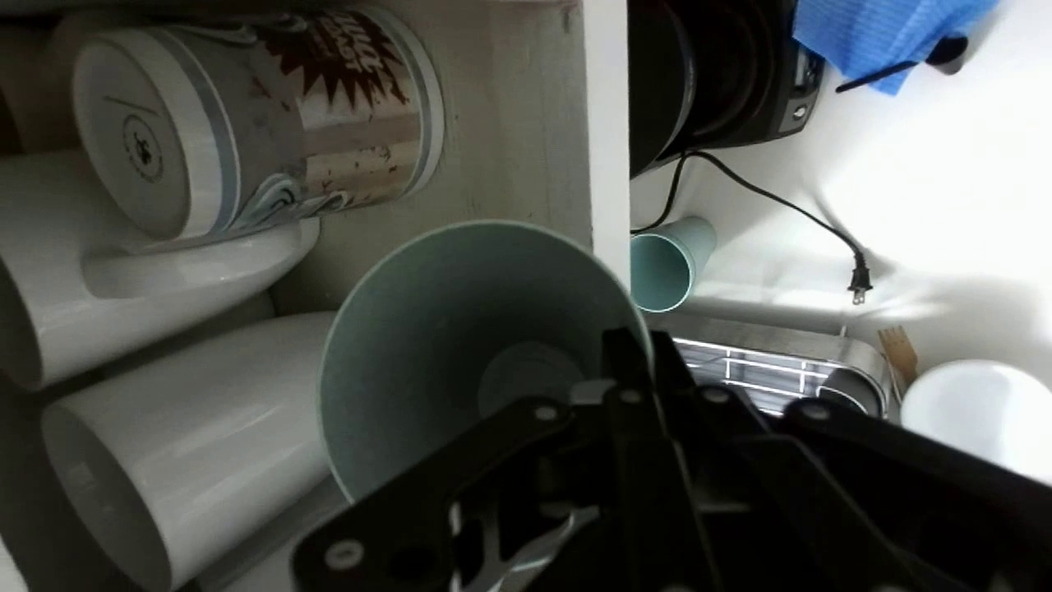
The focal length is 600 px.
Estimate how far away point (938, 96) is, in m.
0.579
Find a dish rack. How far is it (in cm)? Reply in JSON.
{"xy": [791, 364], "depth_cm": 65.6}
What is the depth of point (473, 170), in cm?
27.2
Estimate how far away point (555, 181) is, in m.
0.250
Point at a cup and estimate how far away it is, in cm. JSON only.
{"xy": [184, 442], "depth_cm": 24.8}
